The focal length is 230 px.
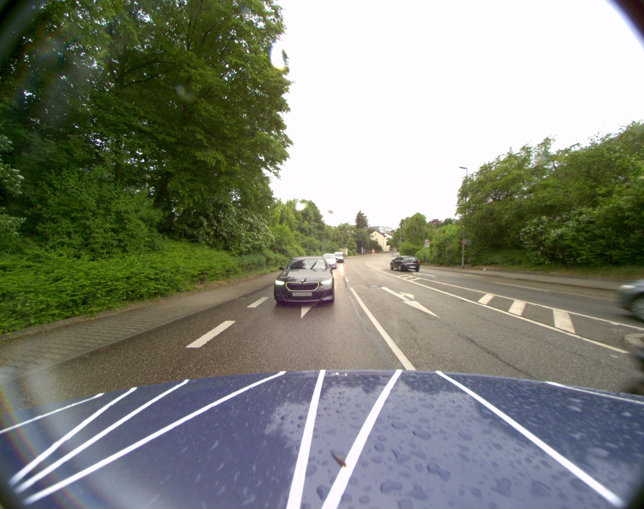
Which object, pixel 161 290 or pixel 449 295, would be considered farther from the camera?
pixel 449 295

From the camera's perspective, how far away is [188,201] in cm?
902

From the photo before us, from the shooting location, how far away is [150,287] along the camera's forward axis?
669cm

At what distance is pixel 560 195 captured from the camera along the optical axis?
14.0 meters

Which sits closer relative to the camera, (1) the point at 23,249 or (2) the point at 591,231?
(1) the point at 23,249

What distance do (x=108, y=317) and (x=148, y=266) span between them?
1.67m

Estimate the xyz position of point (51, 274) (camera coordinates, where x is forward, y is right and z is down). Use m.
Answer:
(4.86, -5.85, 0.38)

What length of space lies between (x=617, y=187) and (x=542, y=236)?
4.81 meters

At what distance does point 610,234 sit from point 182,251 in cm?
2039

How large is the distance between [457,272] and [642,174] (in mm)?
12155

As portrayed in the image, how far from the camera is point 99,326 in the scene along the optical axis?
203 inches

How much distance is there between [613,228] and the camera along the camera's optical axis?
11.2 metres

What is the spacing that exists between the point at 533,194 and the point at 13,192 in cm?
2473

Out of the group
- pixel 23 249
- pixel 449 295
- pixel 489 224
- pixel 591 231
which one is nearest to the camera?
pixel 23 249

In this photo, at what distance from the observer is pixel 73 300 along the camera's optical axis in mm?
4932

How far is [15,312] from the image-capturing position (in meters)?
4.16

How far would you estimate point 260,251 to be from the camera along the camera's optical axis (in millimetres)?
16459

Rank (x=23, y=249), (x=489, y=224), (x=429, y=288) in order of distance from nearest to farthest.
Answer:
(x=23, y=249) → (x=429, y=288) → (x=489, y=224)

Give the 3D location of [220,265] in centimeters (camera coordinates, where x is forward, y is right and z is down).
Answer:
(1056, -478, 38)

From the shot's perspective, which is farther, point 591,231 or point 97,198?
point 591,231

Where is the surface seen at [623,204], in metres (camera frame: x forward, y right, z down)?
(9.93, 13.20, -2.31)

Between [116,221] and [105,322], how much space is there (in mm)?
3000

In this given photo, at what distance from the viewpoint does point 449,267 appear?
86.0 ft
